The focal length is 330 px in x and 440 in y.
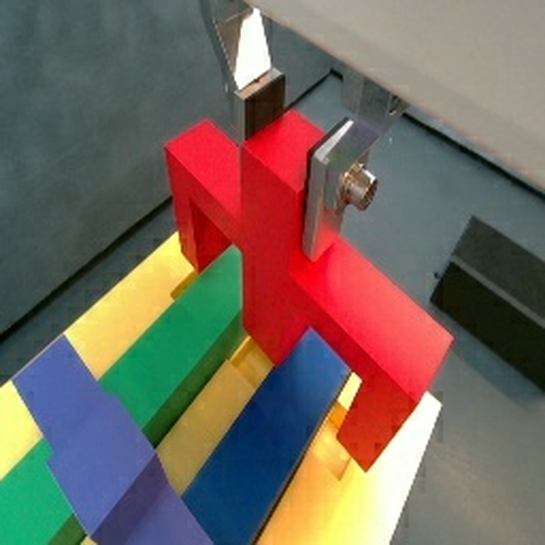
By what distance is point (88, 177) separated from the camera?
1.083 feet

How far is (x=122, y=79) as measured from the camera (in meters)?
0.35

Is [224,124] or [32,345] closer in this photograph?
[32,345]

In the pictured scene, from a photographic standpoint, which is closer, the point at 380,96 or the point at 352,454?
the point at 380,96

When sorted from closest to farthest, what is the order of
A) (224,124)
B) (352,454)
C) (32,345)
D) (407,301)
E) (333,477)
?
(407,301)
(352,454)
(333,477)
(32,345)
(224,124)

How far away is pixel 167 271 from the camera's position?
272mm

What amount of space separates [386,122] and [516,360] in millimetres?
304

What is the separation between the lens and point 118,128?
0.35m

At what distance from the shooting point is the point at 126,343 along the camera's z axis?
23.8cm

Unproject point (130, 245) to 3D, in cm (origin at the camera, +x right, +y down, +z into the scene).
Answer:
(-14.4, -2.3, 35.4)

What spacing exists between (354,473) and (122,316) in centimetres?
18.2

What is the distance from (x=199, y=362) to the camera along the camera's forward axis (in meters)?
0.21

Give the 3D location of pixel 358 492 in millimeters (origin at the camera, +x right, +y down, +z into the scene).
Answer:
(56, 99, 200)

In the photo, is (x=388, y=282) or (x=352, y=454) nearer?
(x=388, y=282)

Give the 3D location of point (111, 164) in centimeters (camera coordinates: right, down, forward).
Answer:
(-16.0, -8.5, 34.4)

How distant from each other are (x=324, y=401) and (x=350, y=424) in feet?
0.12

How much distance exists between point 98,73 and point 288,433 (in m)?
0.32

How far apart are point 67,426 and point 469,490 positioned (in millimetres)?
282

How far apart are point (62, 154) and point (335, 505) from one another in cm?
32.5

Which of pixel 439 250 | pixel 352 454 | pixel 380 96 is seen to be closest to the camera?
pixel 380 96

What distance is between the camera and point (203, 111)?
411mm

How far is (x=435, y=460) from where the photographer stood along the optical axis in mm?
266

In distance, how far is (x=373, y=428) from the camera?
0.15m
